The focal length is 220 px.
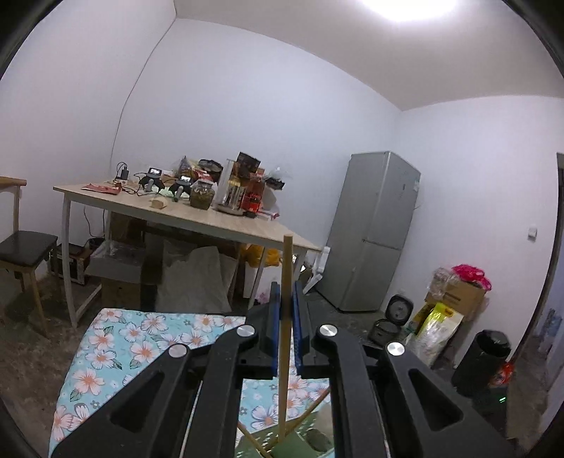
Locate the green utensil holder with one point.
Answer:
[299, 437]

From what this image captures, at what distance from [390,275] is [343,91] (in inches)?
88.76

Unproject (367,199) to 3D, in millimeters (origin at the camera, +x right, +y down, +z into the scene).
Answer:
(821, -364, 1956)

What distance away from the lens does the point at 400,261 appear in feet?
7.163

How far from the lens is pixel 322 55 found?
1.931m

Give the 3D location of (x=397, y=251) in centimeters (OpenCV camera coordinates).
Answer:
(123.7, 14.6, 208.8)

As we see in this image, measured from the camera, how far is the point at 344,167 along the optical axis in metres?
2.347

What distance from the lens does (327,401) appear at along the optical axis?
359 millimetres

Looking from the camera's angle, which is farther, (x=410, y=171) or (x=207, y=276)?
(x=410, y=171)

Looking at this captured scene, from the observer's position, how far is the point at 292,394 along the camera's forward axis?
14.41 inches

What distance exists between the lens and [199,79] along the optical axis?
5.451 feet

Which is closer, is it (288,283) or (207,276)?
(288,283)

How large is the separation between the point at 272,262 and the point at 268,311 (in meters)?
1.778

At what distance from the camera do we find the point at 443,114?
176.9 centimetres

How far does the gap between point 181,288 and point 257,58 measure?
2.366 meters

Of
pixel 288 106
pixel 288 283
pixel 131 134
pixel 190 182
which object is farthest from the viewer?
pixel 288 106

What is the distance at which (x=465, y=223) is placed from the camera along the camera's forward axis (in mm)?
1522

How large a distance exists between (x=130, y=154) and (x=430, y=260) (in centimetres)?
319.1
